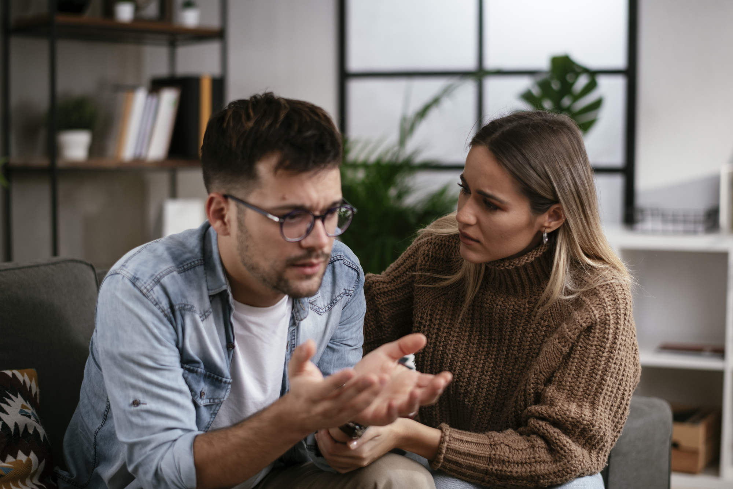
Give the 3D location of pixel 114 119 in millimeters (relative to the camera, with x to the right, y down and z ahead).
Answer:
(-1093, -544, 3111)

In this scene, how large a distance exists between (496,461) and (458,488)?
10 cm

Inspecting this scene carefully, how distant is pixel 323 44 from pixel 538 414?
2.44 m

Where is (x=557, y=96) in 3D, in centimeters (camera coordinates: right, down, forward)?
(74, -57, 278)

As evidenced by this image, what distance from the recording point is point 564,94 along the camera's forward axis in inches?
109

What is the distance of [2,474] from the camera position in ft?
4.12

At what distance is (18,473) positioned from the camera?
1274mm

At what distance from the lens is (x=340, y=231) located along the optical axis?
3.99 feet

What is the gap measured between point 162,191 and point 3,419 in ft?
6.89

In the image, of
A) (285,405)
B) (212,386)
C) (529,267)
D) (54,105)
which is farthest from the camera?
(54,105)

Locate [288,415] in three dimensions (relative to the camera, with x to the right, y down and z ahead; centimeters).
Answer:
(-11, 24, 100)

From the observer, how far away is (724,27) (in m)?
2.91

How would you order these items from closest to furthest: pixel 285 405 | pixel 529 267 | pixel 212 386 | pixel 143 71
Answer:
1. pixel 285 405
2. pixel 212 386
3. pixel 529 267
4. pixel 143 71

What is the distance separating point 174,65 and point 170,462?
255cm

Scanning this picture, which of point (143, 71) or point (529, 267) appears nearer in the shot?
point (529, 267)

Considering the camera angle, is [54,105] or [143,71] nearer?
[54,105]

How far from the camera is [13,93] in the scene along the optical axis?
2.82m

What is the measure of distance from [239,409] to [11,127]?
2083mm

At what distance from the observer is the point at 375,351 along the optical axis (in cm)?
116

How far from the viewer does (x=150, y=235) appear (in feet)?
10.8

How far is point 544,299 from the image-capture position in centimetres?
150

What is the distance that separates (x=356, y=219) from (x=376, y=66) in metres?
1.10

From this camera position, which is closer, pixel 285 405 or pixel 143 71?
pixel 285 405
